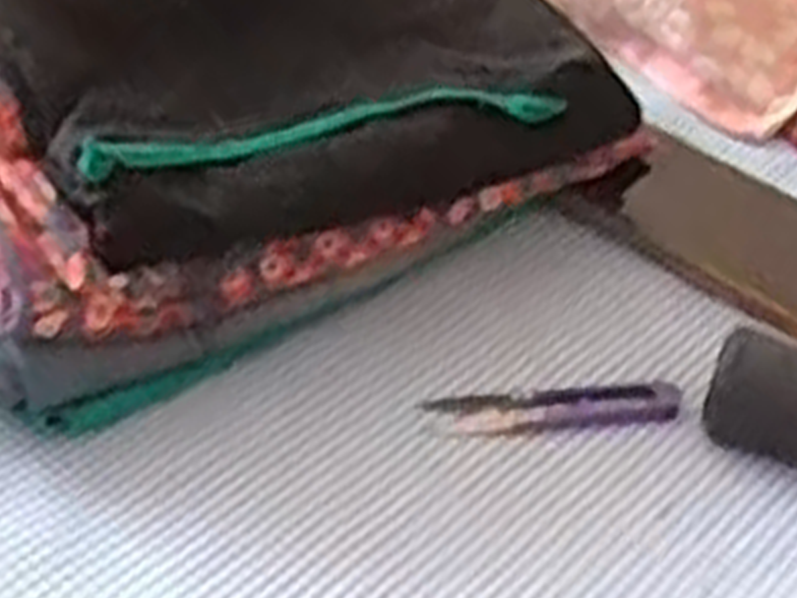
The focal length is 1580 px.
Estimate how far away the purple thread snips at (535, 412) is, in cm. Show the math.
Edge pixels: (423, 412), (683, 394)
Real size ≈ 10.2 cm
Size in the image = sqrt((683 - 423)^2 + (412 - 394)^2) = 261 px
Distance = focal length * real size / size in the image = 1580 * 10.2 / 261 = 61.7 cm
